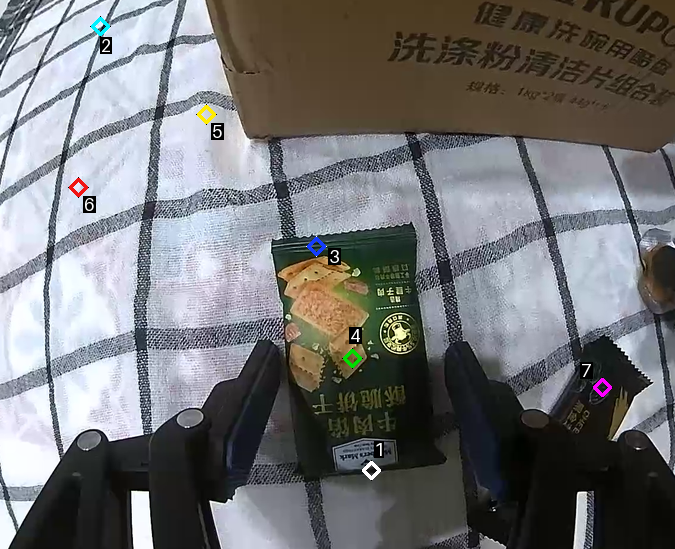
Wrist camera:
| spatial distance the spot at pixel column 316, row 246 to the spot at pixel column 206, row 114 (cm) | 8.2 |
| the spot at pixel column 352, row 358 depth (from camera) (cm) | 11.7 |
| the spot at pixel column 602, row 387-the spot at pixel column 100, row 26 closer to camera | spot at pixel column 602, row 387 |
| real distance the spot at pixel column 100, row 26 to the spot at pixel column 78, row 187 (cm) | 13.5 |
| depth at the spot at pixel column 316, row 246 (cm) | 13.1 |
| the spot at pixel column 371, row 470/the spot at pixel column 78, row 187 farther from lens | spot at pixel column 78, row 187 |
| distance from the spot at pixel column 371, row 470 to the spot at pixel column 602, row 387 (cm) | 9.8 |
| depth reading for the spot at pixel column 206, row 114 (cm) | 14.6 |
